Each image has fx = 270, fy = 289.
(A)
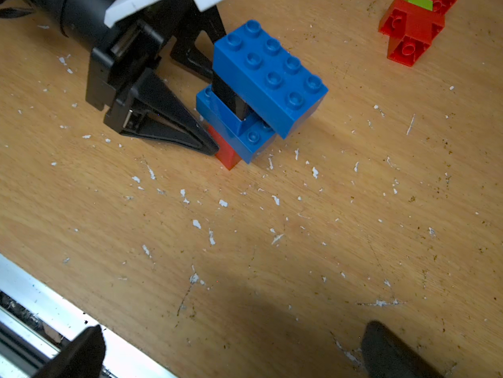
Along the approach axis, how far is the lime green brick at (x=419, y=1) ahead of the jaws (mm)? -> 324 millimetres forward.
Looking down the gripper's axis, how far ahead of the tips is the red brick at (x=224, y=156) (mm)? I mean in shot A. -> About 164 millimetres along the axis.
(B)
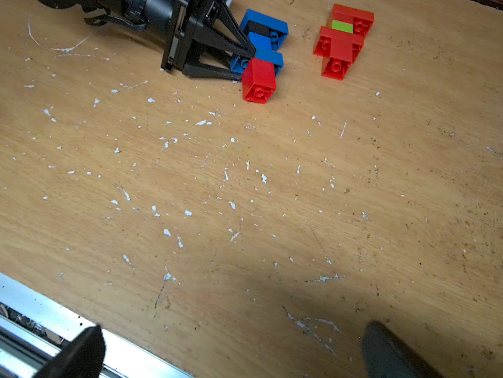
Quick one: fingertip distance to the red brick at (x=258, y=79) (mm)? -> approx 303 millimetres
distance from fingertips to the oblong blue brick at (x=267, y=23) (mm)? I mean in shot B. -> 385 millimetres.
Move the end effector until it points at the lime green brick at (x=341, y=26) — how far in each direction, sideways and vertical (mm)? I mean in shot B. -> 162 millimetres to the right and 106 millimetres up, roughly.
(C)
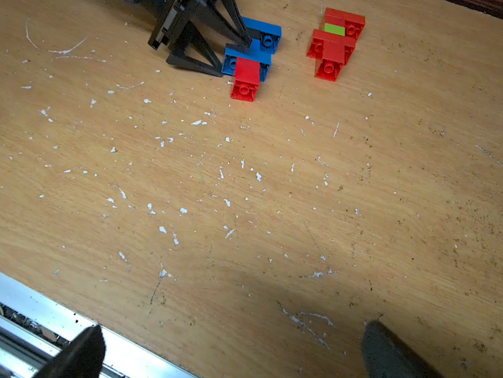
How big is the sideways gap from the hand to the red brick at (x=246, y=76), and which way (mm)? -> 22 millimetres to the right to line up with the red brick at (x=246, y=76).
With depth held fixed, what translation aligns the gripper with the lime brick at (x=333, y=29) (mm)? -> Jog 156 millimetres to the right and 103 millimetres up.
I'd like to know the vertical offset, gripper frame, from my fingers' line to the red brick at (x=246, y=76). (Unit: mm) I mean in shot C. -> Around 49 millimetres up, I think.
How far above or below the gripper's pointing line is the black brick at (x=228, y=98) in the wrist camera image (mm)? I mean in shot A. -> Moving 54 millimetres up aligns it.
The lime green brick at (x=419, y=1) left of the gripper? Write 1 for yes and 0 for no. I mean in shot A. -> 0
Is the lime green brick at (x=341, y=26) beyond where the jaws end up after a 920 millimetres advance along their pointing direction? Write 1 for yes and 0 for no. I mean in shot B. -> 0
